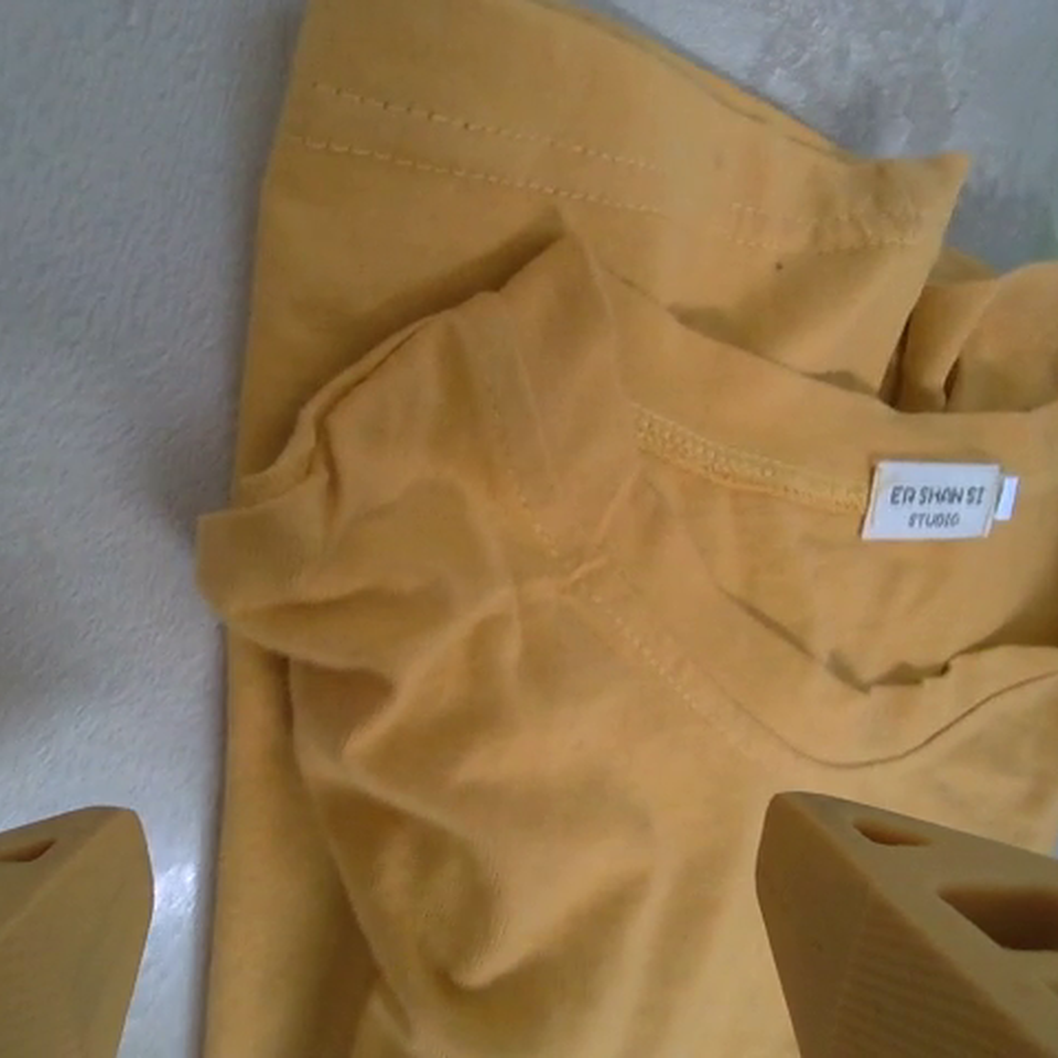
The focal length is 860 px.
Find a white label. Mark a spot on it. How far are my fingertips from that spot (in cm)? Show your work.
Where the fingertips would meet: at (445, 836), depth ≈ 9.4 cm
White label: at (933, 499), depth ≈ 18.6 cm
Ahead = object depth − fingertip depth = 18.6 − 9.4 = 9.2 cm
Right of the fingertips ≈ 10.7 cm
Down from the fingertips ≈ -4.0 cm
Straight-line distance = √(ahead² + right² + down²) = √(9.2² + 10.7² + (-4.0)²) = 14.7 cm
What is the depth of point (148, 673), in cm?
11.5
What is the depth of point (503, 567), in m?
0.126
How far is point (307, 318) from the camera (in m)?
0.112
